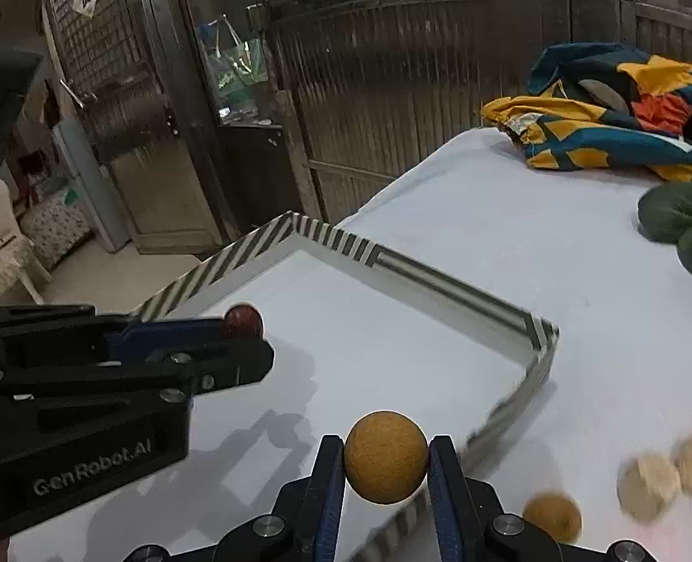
Prompt: Pixel (664, 473) and pixel (464, 36): which of them is farther from the lens? Tell me briefly.
Response: In this photo, of pixel (664, 473) and pixel (464, 36), the more distant one is pixel (464, 36).

Prompt: Pixel (135, 151) and pixel (291, 114): distance? Tell me briefly.
Response: Measured in 3D, the distance from pixel (135, 151) to pixel (291, 114) is 48.2 in.

Prompt: how about pixel (143, 203), is it farther than 200 in from the camera
Response: no

Prompt: What's the spatial distance between pixel (143, 203) and pixel (464, 36)? Tell me briefly.
Response: Measured point to point, pixel (143, 203) and pixel (464, 36) are 78.6 in apart.

